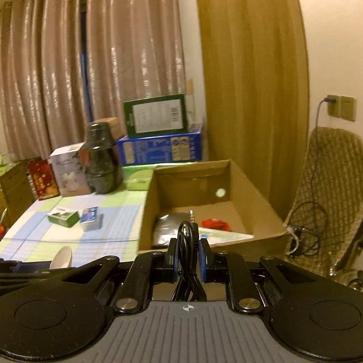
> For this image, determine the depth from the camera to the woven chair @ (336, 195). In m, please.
0.591 metres
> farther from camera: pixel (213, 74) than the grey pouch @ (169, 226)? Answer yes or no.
yes
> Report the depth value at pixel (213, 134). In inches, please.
32.4 inches
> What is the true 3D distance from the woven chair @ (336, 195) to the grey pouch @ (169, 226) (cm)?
60.4 centimetres
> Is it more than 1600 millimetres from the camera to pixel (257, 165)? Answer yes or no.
no
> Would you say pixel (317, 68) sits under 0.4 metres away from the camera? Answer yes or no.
no
